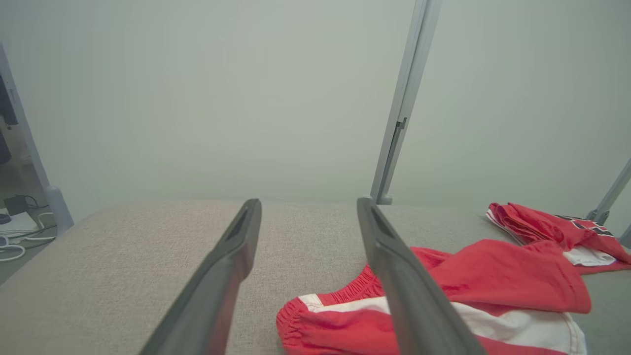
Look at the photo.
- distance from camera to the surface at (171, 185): 717 mm
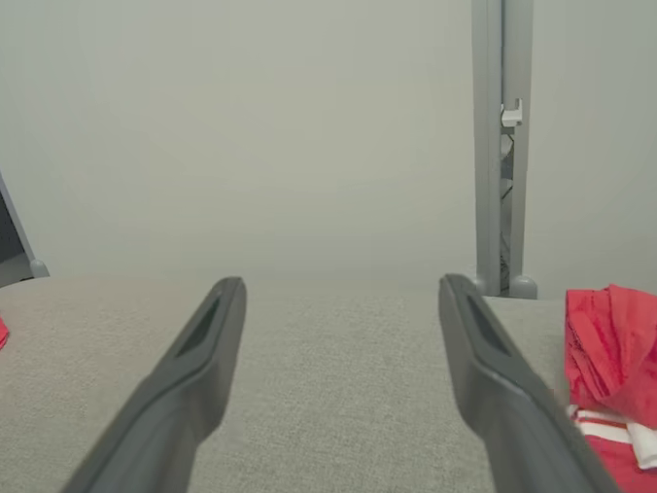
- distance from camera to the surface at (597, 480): 63 mm
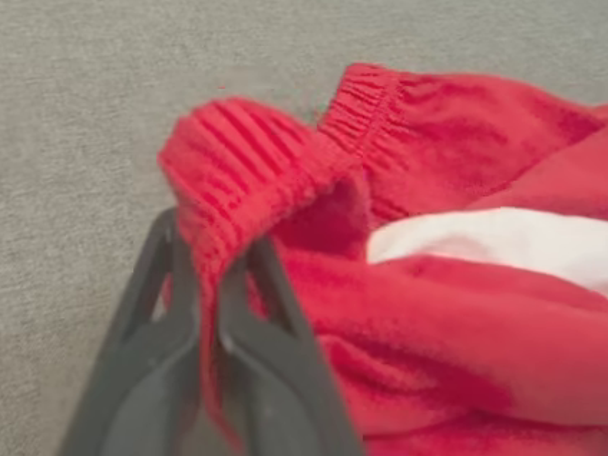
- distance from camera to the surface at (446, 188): 222 mm
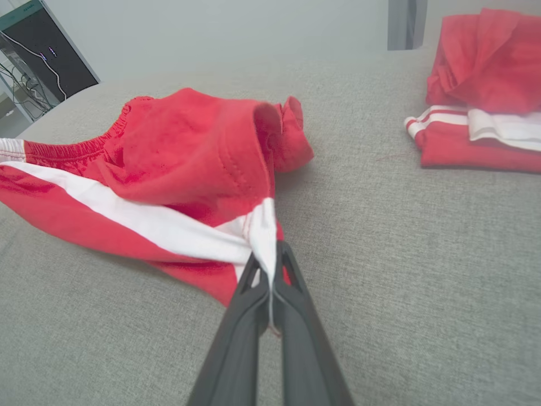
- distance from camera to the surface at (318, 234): 177 mm
